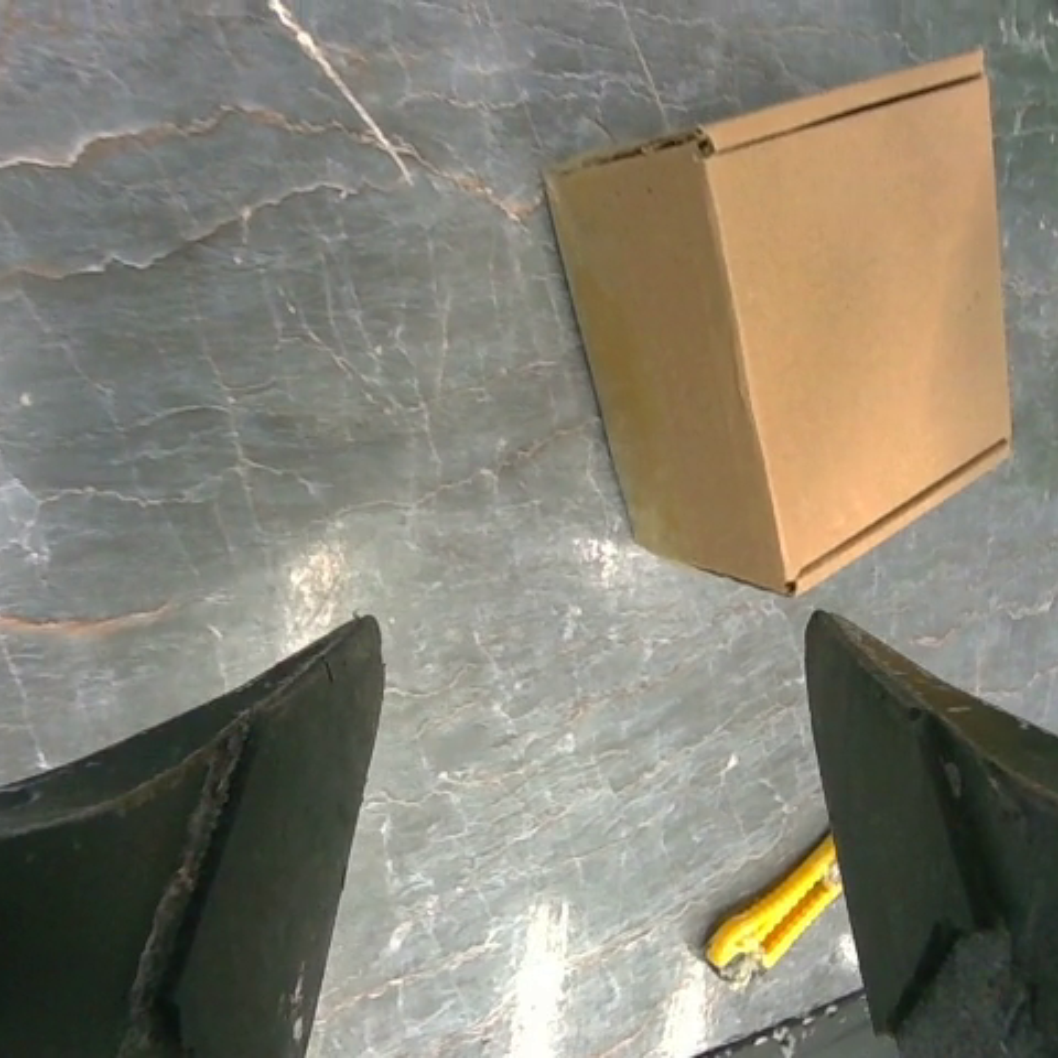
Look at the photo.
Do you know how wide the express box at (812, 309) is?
4.6 inches

